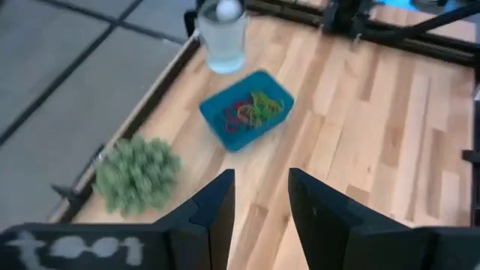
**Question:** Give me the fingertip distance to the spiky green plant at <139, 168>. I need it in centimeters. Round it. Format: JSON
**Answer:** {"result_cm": 35}

